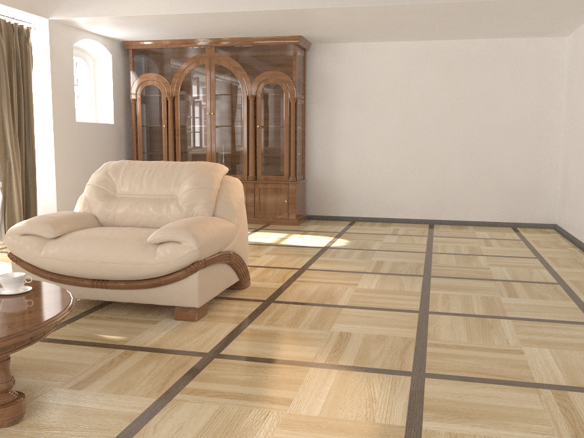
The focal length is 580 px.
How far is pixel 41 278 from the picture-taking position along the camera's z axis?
12.0ft

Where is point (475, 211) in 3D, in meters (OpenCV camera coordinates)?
(2.32, -0.10, 7.29)

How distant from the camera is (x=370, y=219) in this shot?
7.62 meters

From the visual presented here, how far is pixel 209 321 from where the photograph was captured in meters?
3.42

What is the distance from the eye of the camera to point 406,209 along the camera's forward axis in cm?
750

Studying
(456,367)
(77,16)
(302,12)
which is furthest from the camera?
(77,16)

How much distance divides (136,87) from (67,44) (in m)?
1.20

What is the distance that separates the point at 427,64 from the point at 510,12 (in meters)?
1.69

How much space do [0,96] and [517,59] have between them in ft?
18.8

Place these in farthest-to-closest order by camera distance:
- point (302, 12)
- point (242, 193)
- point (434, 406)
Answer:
1. point (302, 12)
2. point (242, 193)
3. point (434, 406)

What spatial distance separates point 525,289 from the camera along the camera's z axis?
13.6 feet

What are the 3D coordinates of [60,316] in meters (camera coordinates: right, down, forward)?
(-0.87, 0.37, 2.23)

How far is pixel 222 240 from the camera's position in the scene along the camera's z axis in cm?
367

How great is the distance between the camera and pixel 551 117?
6.94 m

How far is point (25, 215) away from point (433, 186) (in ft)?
15.6

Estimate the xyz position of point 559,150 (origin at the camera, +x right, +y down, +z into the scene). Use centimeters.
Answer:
(324, -83, 696)

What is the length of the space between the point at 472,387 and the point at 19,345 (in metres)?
1.81

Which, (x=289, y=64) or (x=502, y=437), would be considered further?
(x=289, y=64)

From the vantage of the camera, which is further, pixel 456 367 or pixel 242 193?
pixel 242 193

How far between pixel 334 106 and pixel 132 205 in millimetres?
4170

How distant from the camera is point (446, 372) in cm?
266

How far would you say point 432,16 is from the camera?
19.0 ft

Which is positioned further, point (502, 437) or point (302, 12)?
point (302, 12)
